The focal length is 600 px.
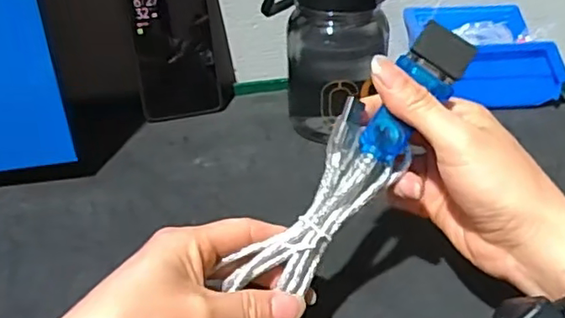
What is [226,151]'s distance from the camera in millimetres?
537

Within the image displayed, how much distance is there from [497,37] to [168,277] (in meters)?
0.44

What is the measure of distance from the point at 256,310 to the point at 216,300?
2.3cm

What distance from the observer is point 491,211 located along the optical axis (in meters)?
0.29

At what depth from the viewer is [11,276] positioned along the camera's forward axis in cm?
41.8

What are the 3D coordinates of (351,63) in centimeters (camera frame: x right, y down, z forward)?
(5.9, -8.2, 51.4)

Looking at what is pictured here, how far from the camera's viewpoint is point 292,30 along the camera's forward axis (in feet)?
1.69

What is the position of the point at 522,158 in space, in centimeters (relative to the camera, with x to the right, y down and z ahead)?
(12.1, 0.0, 30.3)

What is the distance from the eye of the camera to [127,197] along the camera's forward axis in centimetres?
47.6

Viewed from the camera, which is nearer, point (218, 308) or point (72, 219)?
point (218, 308)

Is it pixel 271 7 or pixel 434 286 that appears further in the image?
pixel 271 7

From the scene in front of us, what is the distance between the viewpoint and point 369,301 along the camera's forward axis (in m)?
0.38

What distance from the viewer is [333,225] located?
32.2 centimetres

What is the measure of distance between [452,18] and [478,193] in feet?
1.22

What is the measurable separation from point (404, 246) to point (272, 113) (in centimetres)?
22.5

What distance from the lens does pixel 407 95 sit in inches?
12.17

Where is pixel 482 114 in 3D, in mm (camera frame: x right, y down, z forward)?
(109, -24, 328)

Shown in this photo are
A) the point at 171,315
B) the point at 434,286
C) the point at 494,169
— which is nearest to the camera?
the point at 171,315

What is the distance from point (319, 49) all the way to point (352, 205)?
220 mm

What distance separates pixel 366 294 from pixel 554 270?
0.414 feet

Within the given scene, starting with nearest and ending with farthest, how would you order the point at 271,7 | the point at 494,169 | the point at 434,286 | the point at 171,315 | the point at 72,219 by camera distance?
1. the point at 171,315
2. the point at 494,169
3. the point at 434,286
4. the point at 72,219
5. the point at 271,7

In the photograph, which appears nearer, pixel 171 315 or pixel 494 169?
pixel 171 315

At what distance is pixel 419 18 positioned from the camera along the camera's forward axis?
0.61 meters
